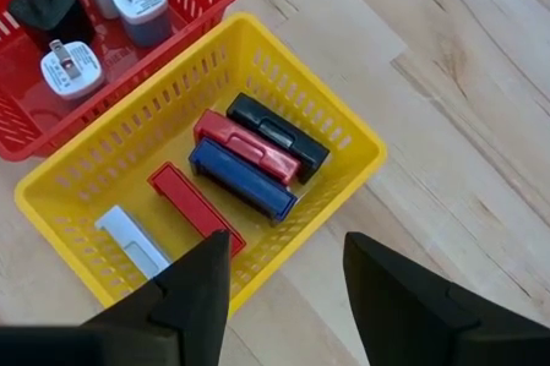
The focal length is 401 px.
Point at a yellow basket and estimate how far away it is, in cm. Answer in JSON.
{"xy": [349, 130], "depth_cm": 21.4}
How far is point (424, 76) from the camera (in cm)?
28.4
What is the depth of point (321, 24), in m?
0.287
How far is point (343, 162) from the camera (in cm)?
22.9
